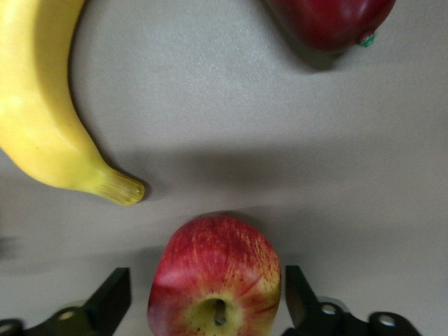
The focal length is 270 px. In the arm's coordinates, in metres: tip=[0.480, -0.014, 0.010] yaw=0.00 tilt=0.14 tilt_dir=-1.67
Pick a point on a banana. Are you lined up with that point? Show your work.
Banana: pixel (48, 120)
Spot straight below the gripper: (209, 273)
Error right in the picture ≈ -0.076 m
Error up in the picture ≈ 0.093 m
Picture right, in the arm's axes = (cos(yaw), sin(yaw)) = (cos(0.00), sin(0.00)) = (1.000, 0.000)
Picture up, in the arm's axes = (-sin(yaw), cos(yaw)) = (0.000, 1.000)
Move = error right × picture right + error up × picture up = -0.076 × (1.000, 0.000) + 0.093 × (0.000, 1.000) = (-0.076, 0.093) m
New position = tip + move = (0.480, -0.014) + (-0.076, 0.093) = (0.404, 0.079) m
Length of the move = √((-0.076)² + 0.093²) = 0.120 m
Lined up (within 0.02 m)? 0.120 ≥ 0.02, so no
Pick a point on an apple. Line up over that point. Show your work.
Apple: pixel (215, 276)
Spot straight below the gripper: (209, 273)
Error right in the picture ≈ 0.007 m
Error up in the picture ≈ 0.025 m
Picture right, in the arm's axes = (cos(yaw), sin(yaw)) = (cos(0.00), sin(0.00)) = (1.000, 0.000)
Picture up, in the arm's axes = (-sin(yaw), cos(yaw)) = (0.000, 1.000)
Move = error right × picture right + error up × picture up = 0.007 × (1.000, 0.000) + 0.025 × (0.000, 1.000) = (0.007, 0.025) m
New position = tip + move = (0.480, -0.014) + (0.007, 0.025) = (0.487, 0.011) m
Length of the move = √(0.007² + 0.025²) = 0.026 m
Lined up before moving (within 0.02 m)? 0.026 ≥ 0.02, so no
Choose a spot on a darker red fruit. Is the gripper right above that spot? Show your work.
Darker red fruit: pixel (329, 22)
Spot straight below the gripper: (209, 273)
Error right in the picture ≈ 0.056 m
Error up in the picture ≈ 0.132 m
Picture right, in the arm's axes = (cos(yaw), sin(yaw)) = (cos(0.00), sin(0.00)) = (1.000, 0.000)
Picture up, in the arm's axes = (-sin(yaw), cos(yaw)) = (0.000, 1.000)
Move = error right × picture right + error up × picture up = 0.056 × (1.000, 0.000) + 0.132 × (0.000, 1.000) = (0.056, 0.132) m
New position = tip + move = (0.480, -0.014) + (0.056, 0.132) = (0.536, 0.118) m
Length of the move = √(0.056² + 0.132²) = 0.143 m
Lined up (within 0.02 m)? 0.143 ≥ 0.02, so no
